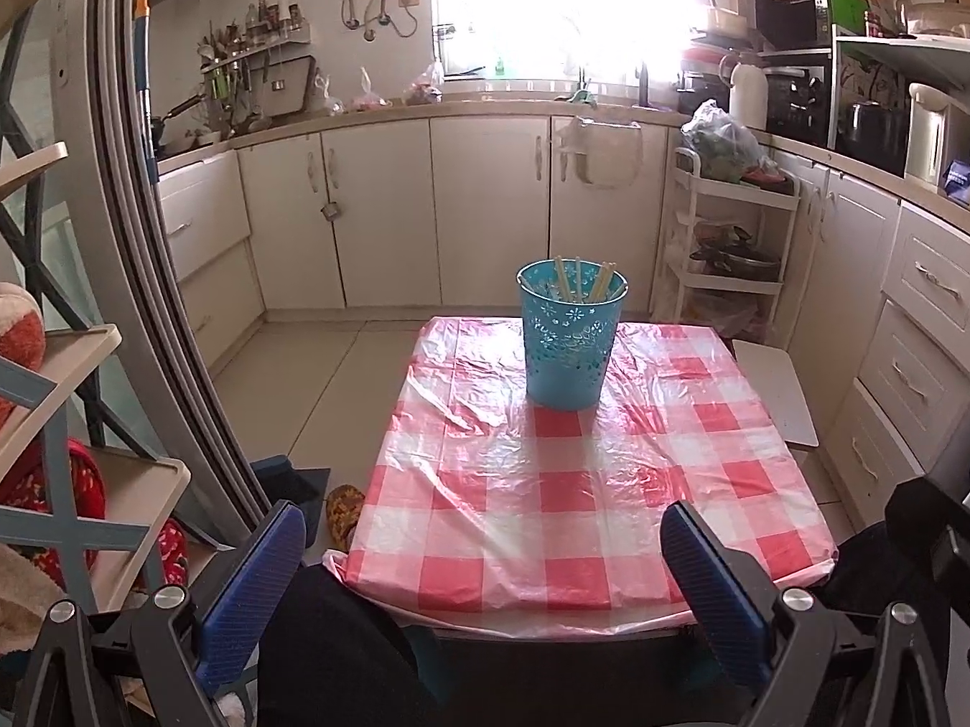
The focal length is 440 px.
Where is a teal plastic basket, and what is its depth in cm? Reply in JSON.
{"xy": [569, 339], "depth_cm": 48.0}
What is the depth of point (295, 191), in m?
1.346
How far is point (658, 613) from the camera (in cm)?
32.3
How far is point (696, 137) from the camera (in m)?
0.970
